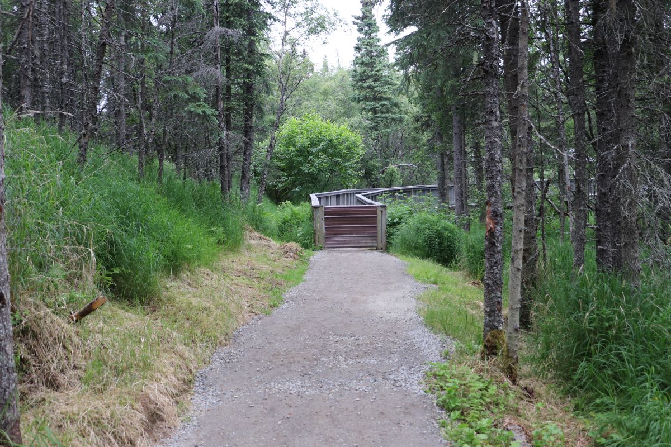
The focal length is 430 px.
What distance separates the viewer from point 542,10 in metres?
5.35

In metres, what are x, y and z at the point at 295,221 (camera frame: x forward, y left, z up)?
(15.63, 1.45, 0.07)

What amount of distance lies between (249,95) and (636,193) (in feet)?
41.9

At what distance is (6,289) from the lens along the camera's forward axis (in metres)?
2.53

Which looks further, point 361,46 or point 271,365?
point 361,46

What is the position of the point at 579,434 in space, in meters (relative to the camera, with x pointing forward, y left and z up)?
(3.46, -1.96, -1.70)

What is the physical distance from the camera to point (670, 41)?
5.37 m

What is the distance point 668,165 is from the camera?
24.8ft

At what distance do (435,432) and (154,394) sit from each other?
2396 millimetres

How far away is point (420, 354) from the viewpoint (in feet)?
17.0

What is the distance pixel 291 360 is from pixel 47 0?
11212 millimetres

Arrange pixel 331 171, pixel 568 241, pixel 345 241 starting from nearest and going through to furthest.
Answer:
pixel 568 241 → pixel 345 241 → pixel 331 171

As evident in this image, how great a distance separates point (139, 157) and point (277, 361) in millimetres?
5788

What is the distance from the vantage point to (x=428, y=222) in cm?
1275

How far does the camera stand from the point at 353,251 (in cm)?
1357

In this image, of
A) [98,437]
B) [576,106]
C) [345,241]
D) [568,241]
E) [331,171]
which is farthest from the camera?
[331,171]

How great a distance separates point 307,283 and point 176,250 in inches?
125

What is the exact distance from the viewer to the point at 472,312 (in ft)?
22.4

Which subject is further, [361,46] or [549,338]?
[361,46]

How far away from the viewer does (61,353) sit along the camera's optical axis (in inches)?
140

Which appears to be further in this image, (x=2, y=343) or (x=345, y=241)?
(x=345, y=241)

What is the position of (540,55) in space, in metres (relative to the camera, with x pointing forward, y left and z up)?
(7.38, -3.52, 2.88)

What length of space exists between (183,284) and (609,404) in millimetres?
5348
